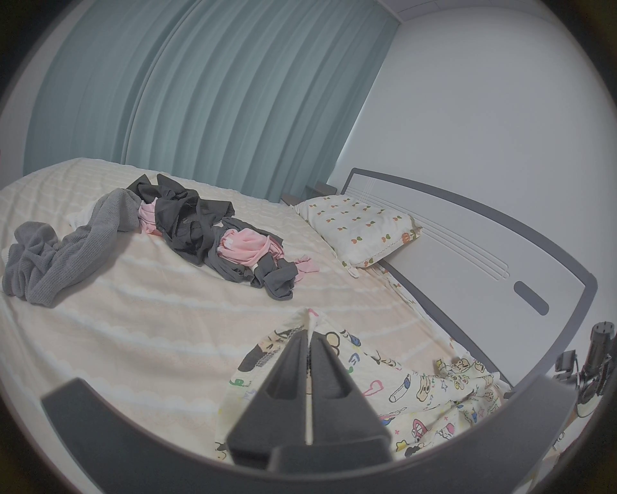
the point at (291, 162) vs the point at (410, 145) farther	the point at (291, 162)
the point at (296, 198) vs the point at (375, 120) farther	the point at (296, 198)
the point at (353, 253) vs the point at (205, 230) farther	the point at (353, 253)
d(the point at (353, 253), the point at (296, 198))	105.1 centimeters
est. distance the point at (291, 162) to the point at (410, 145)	92.6 centimeters
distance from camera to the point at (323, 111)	117.9 centimeters
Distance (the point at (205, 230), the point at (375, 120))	140.3 centimeters
